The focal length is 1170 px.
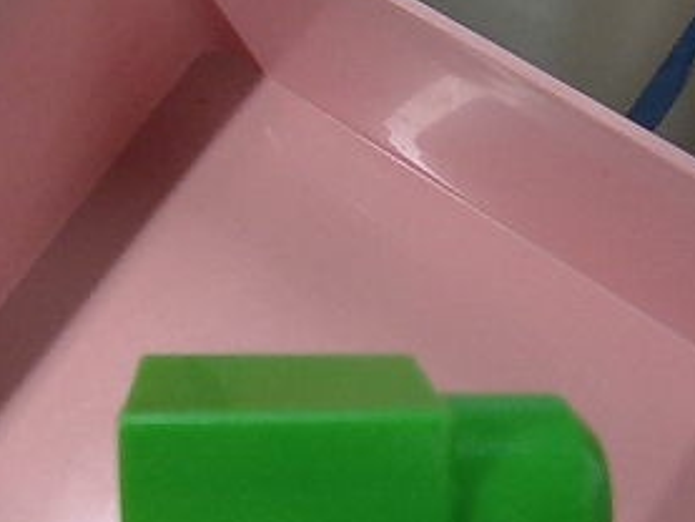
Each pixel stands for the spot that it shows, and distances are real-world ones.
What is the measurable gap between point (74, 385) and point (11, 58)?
0.111m

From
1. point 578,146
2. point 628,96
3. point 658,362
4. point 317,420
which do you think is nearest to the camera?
point 317,420

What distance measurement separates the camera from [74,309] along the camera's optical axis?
392mm

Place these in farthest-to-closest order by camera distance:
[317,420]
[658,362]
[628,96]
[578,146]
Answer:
[628,96] > [658,362] > [578,146] > [317,420]

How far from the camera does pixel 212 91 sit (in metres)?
0.407

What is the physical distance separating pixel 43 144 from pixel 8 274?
5.1cm

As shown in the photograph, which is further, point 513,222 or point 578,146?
point 513,222

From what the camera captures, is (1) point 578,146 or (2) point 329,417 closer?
(2) point 329,417

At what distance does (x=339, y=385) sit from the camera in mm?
152

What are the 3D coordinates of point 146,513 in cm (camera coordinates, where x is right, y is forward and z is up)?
(-2.4, 13.8, -3.0)

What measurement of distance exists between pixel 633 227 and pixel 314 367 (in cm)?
17.1

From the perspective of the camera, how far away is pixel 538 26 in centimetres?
39.4

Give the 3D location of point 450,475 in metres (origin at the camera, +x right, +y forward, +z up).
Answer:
(0.013, 0.144, -0.026)

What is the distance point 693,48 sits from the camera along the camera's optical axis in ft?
1.248

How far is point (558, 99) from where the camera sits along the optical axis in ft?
0.901

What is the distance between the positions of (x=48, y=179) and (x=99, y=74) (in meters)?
0.039

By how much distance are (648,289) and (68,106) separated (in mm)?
188

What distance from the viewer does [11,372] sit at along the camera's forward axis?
0.389 m

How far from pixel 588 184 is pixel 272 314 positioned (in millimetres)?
119

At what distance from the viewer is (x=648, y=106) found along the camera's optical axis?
378mm

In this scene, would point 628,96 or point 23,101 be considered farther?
point 628,96

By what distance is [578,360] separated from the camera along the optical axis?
1.166 ft

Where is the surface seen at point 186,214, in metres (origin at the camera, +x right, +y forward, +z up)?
(-0.055, 0.395, 0.016)
